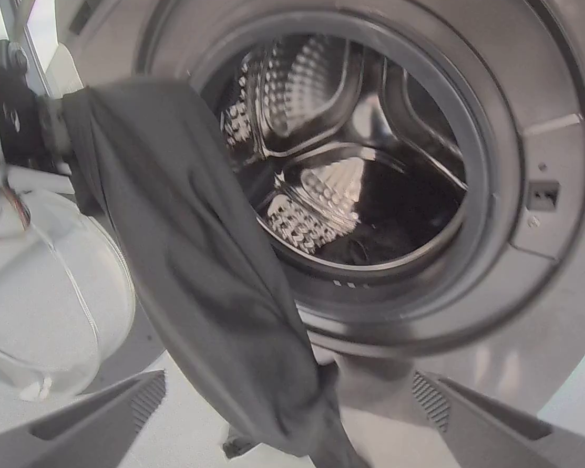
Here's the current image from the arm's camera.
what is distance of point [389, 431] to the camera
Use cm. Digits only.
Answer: 42.5
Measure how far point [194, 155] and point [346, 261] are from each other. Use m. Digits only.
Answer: 0.297
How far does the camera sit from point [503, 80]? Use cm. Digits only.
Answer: 12.7
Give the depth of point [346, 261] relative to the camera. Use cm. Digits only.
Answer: 38.7
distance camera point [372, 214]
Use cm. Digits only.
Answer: 58.5
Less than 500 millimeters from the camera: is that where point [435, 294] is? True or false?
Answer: true
